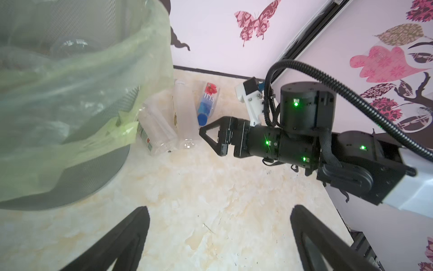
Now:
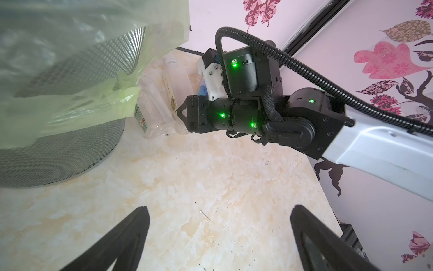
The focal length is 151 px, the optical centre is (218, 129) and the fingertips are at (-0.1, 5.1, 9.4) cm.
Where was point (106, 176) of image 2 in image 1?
[114, 194]
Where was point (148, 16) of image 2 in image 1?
[137, 79]
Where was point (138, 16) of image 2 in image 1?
[129, 83]
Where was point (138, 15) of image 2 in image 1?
[129, 82]
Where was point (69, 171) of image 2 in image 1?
[81, 193]
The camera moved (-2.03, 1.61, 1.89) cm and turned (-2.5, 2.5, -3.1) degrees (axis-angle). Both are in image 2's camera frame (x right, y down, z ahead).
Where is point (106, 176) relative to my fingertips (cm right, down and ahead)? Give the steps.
Match in image 1: (114, 194)
Lens distortion: small
Without the rotation = (114, 194) rotated by (2.5, -2.5, 3.1) degrees = (103, 182)
Disparity in y = 182 − 176 = 6 px, too small to triangulate
Depth ≈ 27.1 cm
Right of the camera ≈ -20.2 cm
Down from the camera ≈ 7.9 cm
From the fingertips = (right, down, depth) − fingertips = (-20.2, 7.9, 27.1) − (-0.1, 5.1, 9.4) = (-20.1, 2.8, 17.7) cm
If I closed now, would that point be between the fingertips? no
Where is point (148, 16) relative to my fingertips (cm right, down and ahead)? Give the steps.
Match in image 1: (137, 79)
Lens distortion: small
Without the rotation = (137, 79) rotated by (2.5, -2.5, 3.1) degrees = (130, 66)
Disparity in y = 66 − 16 = 50 px
Pixels from centre = 66 − 129 = -63 px
Depth = (focal length × move down − pixels from centre × move ahead) / disparity = (151 × 1.61 − (-63) × 1.89) / 50 = (243.11 − (-119.07)) / 50 = 362.18 / 50 = 7.2 cm
Right of the camera ≈ -3.4 cm
Down from the camera ≈ -5.1 cm
From the fingertips = (right, down, depth) − fingertips = (-3.4, -5.1, 7.2) − (-0.1, 5.1, 9.4) = (-3.3, -10.2, -2.2) cm
If I closed now, would that point be between the fingertips? no
